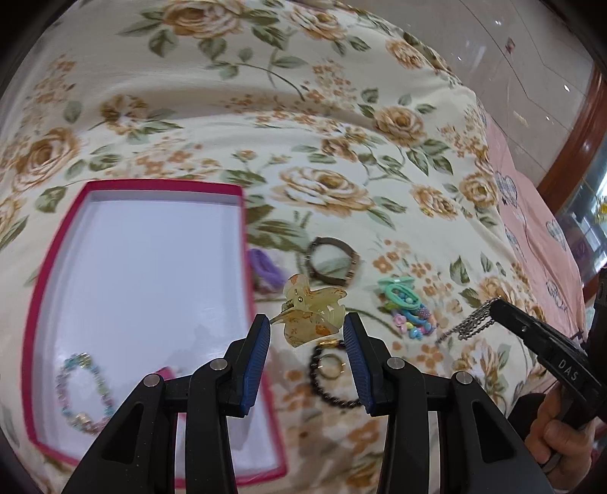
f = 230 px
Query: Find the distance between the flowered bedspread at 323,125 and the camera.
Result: 46.8 cm
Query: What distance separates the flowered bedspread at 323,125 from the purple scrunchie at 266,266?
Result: 40.6 cm
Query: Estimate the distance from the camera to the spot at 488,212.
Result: 53.2 cm
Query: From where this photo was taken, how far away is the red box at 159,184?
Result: 22.5 cm
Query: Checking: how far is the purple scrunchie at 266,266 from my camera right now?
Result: 21.4 cm
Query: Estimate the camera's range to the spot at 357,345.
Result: 9.4 cm
